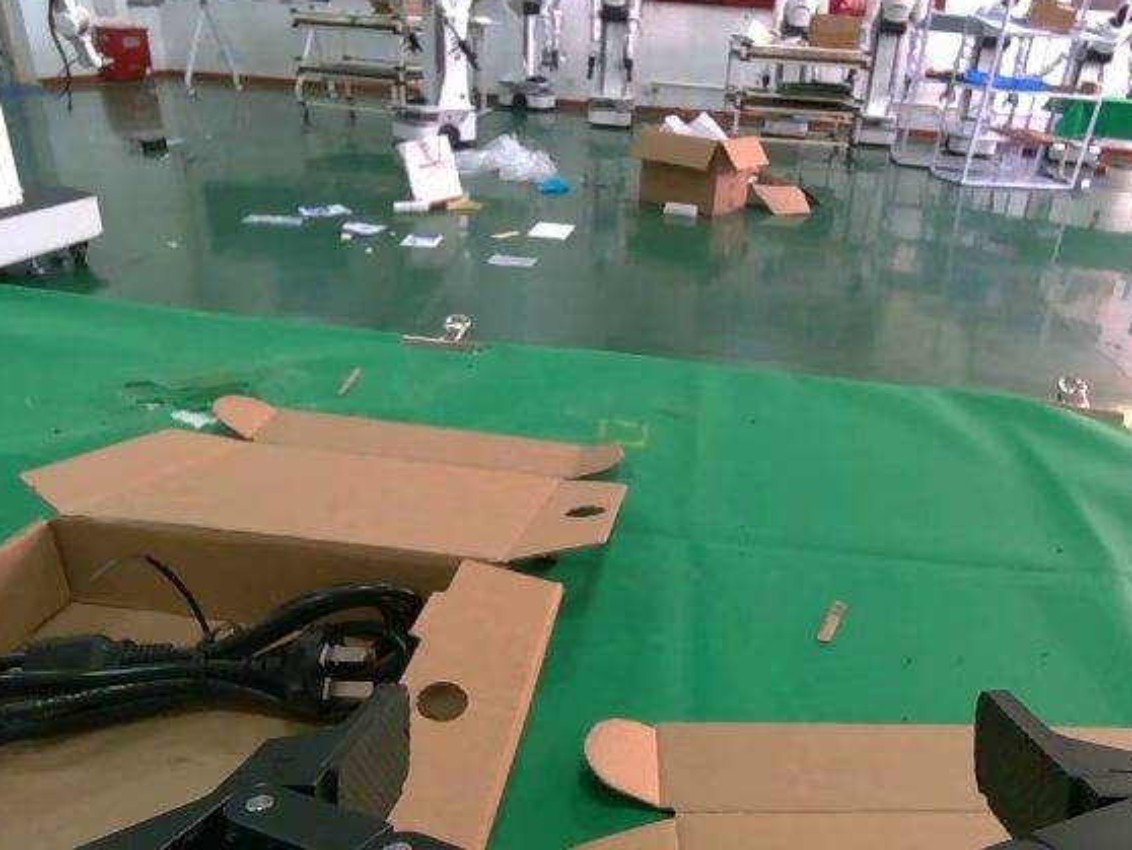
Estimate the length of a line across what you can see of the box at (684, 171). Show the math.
Real size ≈ 58.2 cm
Edges: (641, 167), (750, 178)
Size in pixels = √((750 - 641)² + (178 - 167)²) = 110 px
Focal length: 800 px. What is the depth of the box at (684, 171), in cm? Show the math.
Depth = focal length · real size / size in pixels = 800 · 58.2 / 110 = 423.3 cm
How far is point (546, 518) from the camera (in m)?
0.46
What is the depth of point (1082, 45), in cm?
484.7
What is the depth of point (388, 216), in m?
3.80
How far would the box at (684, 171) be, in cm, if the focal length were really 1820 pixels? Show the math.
Depth = focal length · real size / size in pixels = 1820 · 58.2 / 110 = 962.9 cm
